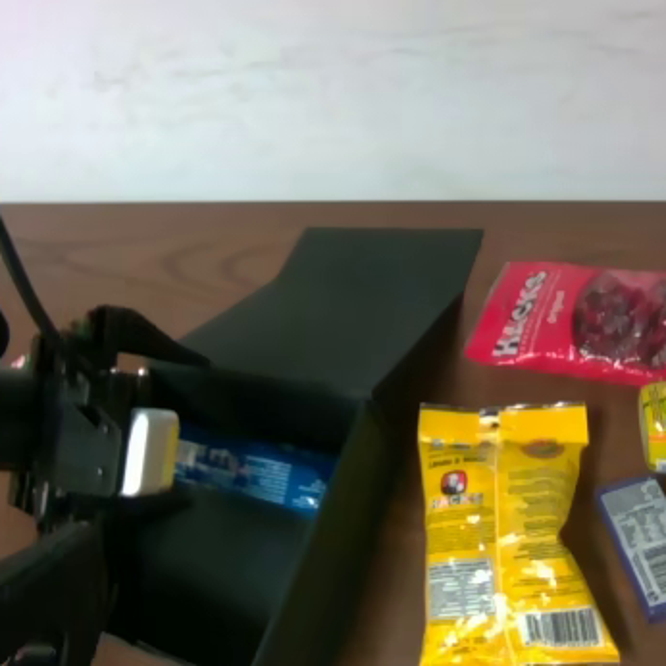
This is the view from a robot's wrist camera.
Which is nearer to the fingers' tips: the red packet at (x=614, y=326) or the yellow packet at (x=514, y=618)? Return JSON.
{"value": "yellow packet"}
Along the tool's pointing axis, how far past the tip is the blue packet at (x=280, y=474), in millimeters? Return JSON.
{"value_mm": 287}
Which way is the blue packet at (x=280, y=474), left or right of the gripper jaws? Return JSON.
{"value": "left"}
